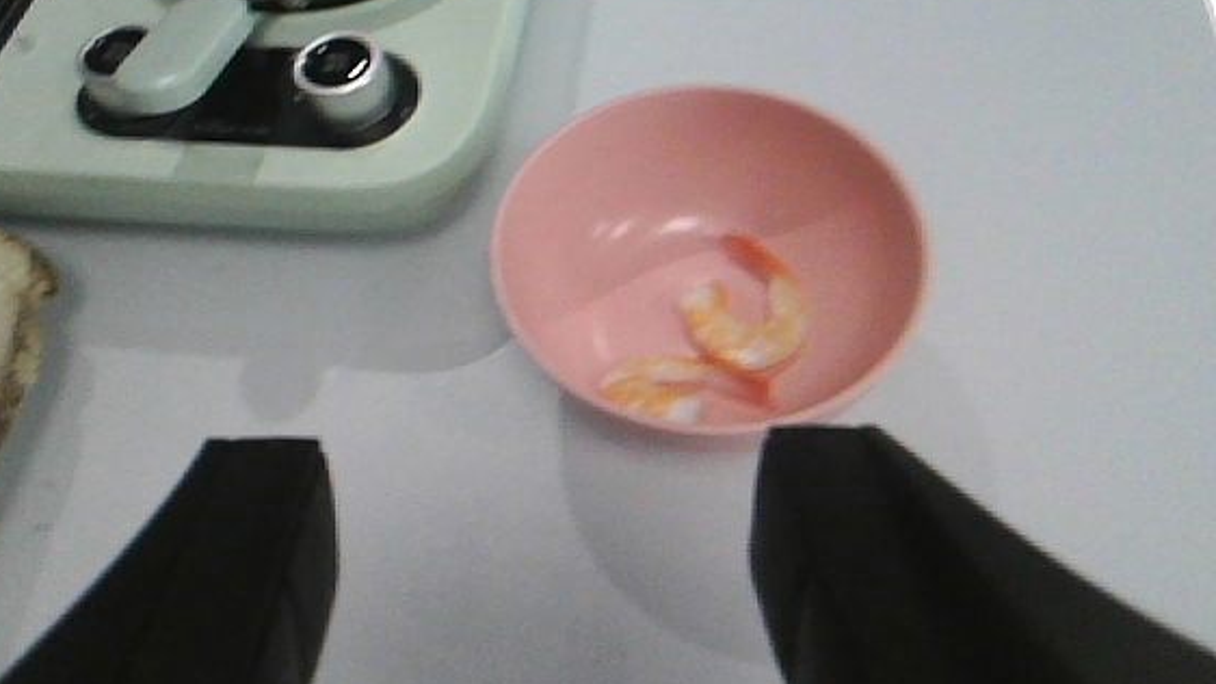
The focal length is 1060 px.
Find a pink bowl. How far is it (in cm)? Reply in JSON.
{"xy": [613, 221], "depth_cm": 37.8}
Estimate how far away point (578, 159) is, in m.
0.366
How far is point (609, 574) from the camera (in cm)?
33.1
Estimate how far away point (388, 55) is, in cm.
39.7
